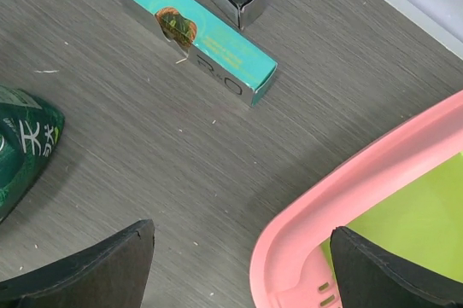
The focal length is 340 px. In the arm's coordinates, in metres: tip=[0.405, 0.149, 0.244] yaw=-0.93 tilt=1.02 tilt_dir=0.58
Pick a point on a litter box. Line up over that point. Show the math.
Litter box: pixel (438, 177)
Going straight down, the gripper lands at: (225, 234)
Offset right in the picture ≈ 0.252 m
Offset up in the picture ≈ 0.069 m
Picture right, in the arm's axes = (cos(yaw), sin(yaw)) = (cos(-0.93), sin(-0.93)) = (0.598, -0.802)
Picture up, in the arm's axes = (-sin(yaw), cos(yaw)) = (0.802, 0.598)
Move = offset right · picture right + offset up · picture up = 0.252 · (0.598, -0.802) + 0.069 · (0.802, 0.598) = (0.206, -0.161) m
New position = tip + move = (0.405, 0.149) + (0.206, -0.161) = (0.611, -0.012) m
Distance to move = √(0.206² + (-0.161)²) = 0.261 m
Lined up to begin with (within 0.02 m)? 0.261 ≥ 0.02, so no
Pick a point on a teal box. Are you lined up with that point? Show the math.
Teal box: pixel (163, 8)
Going straight down, the gripper lands at: (225, 234)
Offset right in the picture ≈ -0.069 m
Offset up in the picture ≈ 0.230 m
Picture right, in the arm's axes = (cos(yaw), sin(yaw)) = (cos(-0.93), sin(-0.93)) = (0.598, -0.802)
Picture up, in the arm's axes = (-sin(yaw), cos(yaw)) = (0.802, 0.598)
Move = offset right · picture right + offset up · picture up = -0.069 · (0.598, -0.802) + 0.230 · (0.802, 0.598) = (0.143, 0.193) m
New position = tip + move = (0.405, 0.149) + (0.143, 0.193) = (0.548, 0.342) m
Distance to move = √(0.143² + 0.193²) = 0.240 m
Lined up (within 0.02 m)? 0.240 ≥ 0.02, so no
